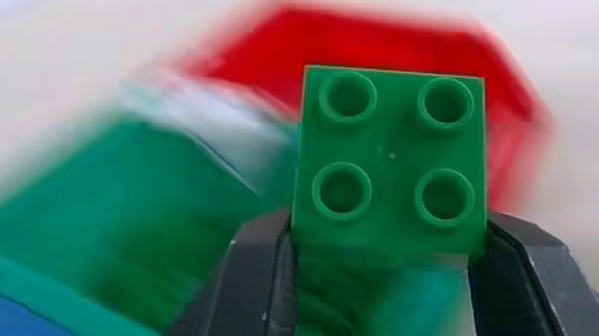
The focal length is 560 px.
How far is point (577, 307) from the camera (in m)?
0.067
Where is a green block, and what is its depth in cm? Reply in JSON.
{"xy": [388, 170], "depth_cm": 9.3}
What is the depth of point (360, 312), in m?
0.229
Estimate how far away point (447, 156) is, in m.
0.094
